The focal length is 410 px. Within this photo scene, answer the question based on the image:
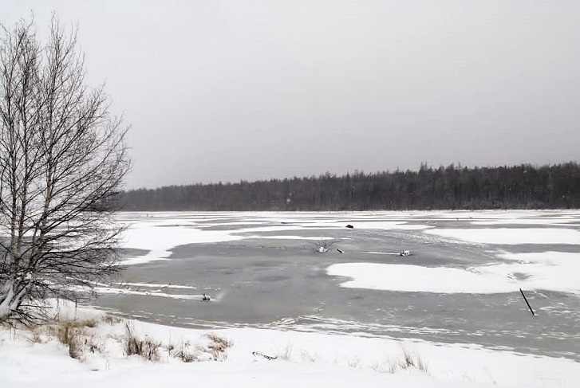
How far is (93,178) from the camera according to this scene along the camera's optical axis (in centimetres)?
836

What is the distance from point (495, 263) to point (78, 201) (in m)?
16.6

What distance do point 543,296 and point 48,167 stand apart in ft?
43.9

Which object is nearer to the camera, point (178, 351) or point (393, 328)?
point (178, 351)

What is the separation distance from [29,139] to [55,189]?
41.2 inches

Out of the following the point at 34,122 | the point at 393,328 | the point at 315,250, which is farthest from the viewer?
the point at 315,250

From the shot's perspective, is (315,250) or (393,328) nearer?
(393,328)

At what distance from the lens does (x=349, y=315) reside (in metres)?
10.7

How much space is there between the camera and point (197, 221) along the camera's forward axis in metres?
55.2

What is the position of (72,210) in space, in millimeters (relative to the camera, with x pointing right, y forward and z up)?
(-4311, 8156, -332)

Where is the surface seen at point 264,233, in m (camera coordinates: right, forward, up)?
(-2.12, 34.16, -3.24)

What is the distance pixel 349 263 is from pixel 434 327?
914 cm

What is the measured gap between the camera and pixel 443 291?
13.1 m

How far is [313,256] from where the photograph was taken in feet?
69.6

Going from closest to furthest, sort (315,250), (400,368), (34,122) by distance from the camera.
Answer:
(400,368)
(34,122)
(315,250)

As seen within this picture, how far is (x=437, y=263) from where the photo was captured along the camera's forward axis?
18188 millimetres

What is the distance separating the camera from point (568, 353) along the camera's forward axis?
7594 millimetres

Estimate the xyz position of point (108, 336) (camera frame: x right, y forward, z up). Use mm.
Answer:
(-3502, 7969, -2762)

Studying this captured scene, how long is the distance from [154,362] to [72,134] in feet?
16.2

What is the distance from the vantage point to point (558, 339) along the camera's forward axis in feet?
27.6

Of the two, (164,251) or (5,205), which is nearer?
(5,205)

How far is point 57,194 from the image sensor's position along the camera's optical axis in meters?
8.07

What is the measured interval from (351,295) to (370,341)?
4362mm
